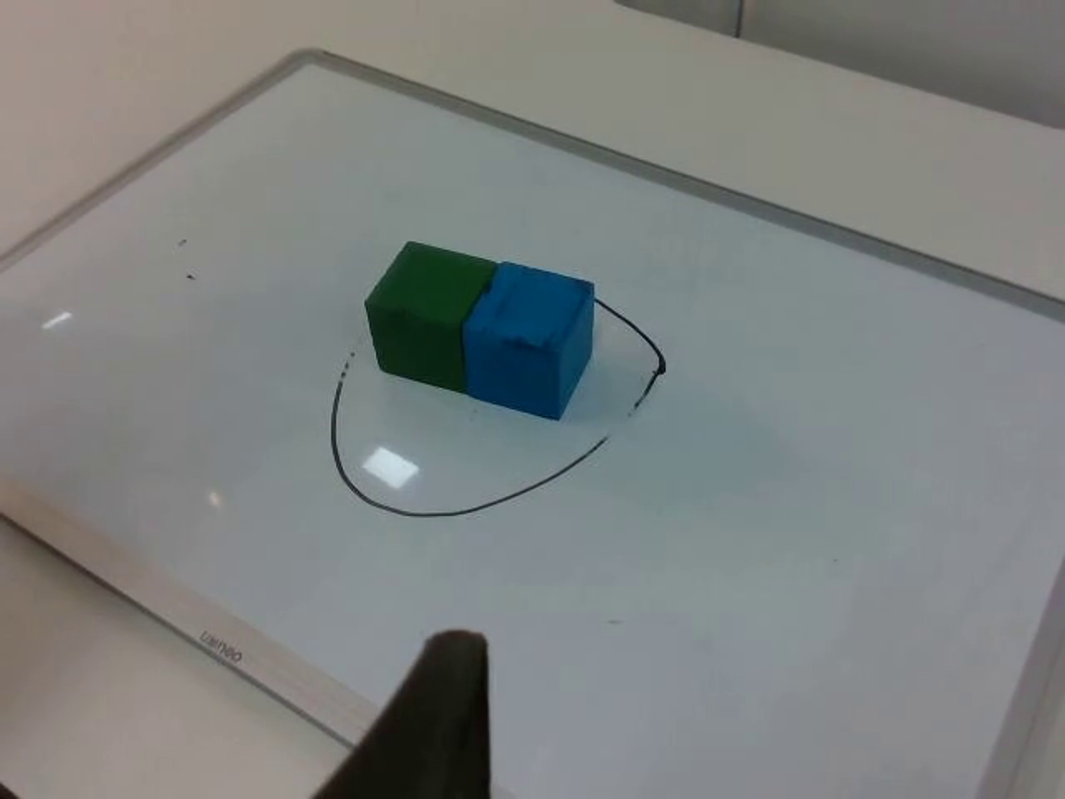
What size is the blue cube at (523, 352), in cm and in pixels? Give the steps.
True span ~ 6.7 cm
Endpoints: (510, 406), (544, 272)
Apparent span = sqrt((544 - 510)**2 + (406 - 272)**2) = 138 px
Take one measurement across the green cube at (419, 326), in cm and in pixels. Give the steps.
True span ~ 6.6 cm
Endpoints: (407, 376), (439, 249)
Apparent span = sqrt((439 - 407)**2 + (376 - 249)**2) = 131 px
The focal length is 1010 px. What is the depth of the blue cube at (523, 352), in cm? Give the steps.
Depth = focal length * true span / apparent span = 1010 * 6.7 / 138 = 49.0 cm
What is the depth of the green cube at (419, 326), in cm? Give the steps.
Depth = focal length * true span / apparent span = 1010 * 6.6 / 131 = 50.9 cm
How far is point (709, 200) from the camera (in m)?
0.620
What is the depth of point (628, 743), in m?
0.391
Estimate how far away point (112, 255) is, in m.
0.594
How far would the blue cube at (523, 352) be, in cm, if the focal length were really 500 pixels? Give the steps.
Depth = focal length * true span / apparent span = 500 * 6.7 / 138 = 24.3 cm
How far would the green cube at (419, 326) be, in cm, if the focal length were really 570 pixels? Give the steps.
Depth = focal length * true span / apparent span = 570 * 6.6 / 131 = 28.7 cm
